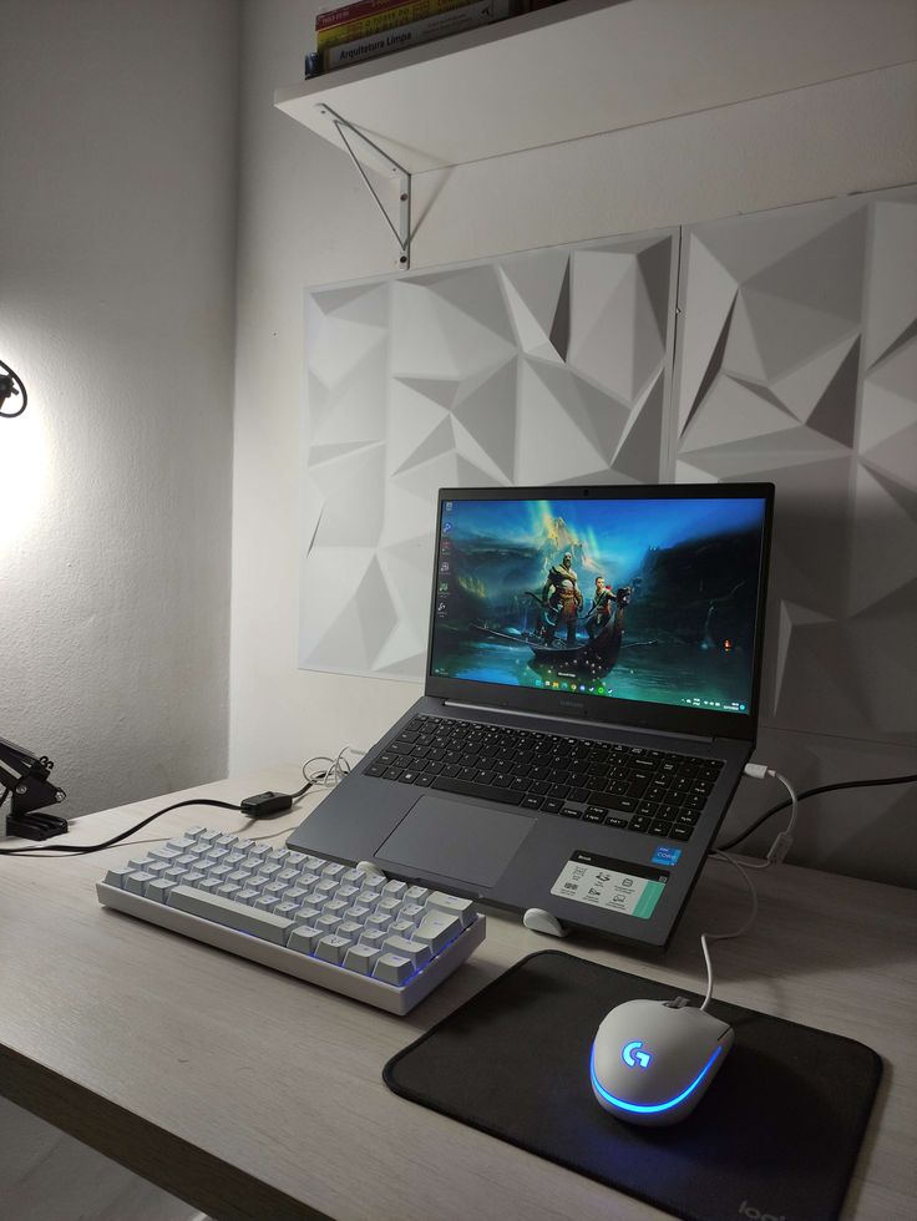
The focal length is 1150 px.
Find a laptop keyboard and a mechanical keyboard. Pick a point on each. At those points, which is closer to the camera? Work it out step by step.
Laptop keyboard: at (553, 774), depth ≈ 96.8 cm
Mechanical keyboard: at (302, 916), depth ≈ 80.1 cm
Compare the depths: 80.1 < 96.8
Answer: mechanical keyboard
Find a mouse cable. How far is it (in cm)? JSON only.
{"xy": [738, 931], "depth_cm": 87.2}
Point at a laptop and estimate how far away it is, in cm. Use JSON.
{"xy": [572, 704], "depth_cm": 103.3}
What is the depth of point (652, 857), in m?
0.86
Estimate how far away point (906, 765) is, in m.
1.00
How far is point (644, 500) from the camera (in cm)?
102.3
